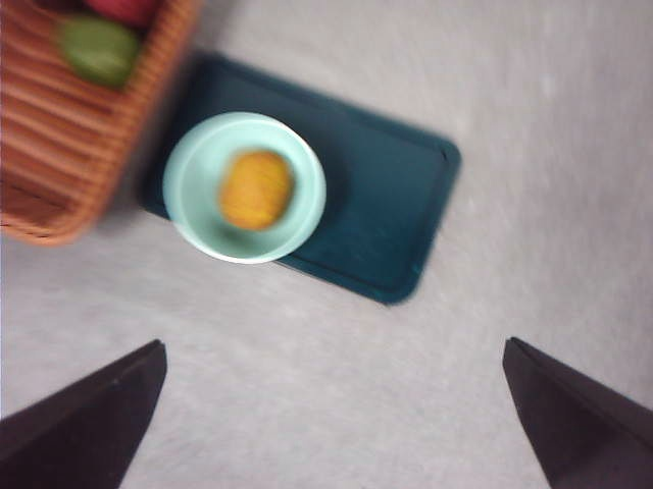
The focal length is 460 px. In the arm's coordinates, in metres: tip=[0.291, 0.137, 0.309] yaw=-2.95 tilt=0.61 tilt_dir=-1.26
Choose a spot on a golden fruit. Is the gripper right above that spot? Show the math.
Golden fruit: pixel (100, 52)
Where the gripper would land: (357, 352)
Offset right in the image ≈ -0.211 m
Offset up in the image ≈ 0.239 m
Image right, in the arm's axes = (cos(yaw), sin(yaw)) = (cos(-2.95), sin(-2.95)) = (-0.982, -0.190)
Image up, in the arm's axes = (-sin(yaw), cos(yaw)) = (0.190, -0.982)
Move = offset right · image right + offset up · image up = -0.211 · (-0.982, -0.190) + 0.239 · (0.190, -0.982) = (0.253, -0.195) m
New position = tip + move = (0.291, 0.137) + (0.253, -0.195) = (0.544, -0.058) m
Length of the move = √(0.253² + (-0.195)²) = 0.319 m
Lined up (within 0.02 m)? 0.319 ≥ 0.02, so no
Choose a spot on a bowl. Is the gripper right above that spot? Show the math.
Bowl: pixel (195, 195)
Where the gripper would land: (357, 352)
Offset right in the image ≈ -0.134 m
Offset up in the image ≈ 0.125 m
Image right, in the arm's axes = (cos(yaw), sin(yaw)) = (cos(-2.95), sin(-2.95)) = (-0.982, -0.190)
Image up, in the arm's axes = (-sin(yaw), cos(yaw)) = (0.190, -0.982)
Move = offset right · image right + offset up · image up = -0.134 · (-0.982, -0.190) + 0.125 · (0.190, -0.982) = (0.155, -0.097) m
New position = tip + move = (0.291, 0.137) + (0.155, -0.097) = (0.446, 0.040) m
Length of the move = √(0.155² + (-0.097)²) = 0.183 m
Lined up (within 0.02 m)? 0.183 ≥ 0.02, so no
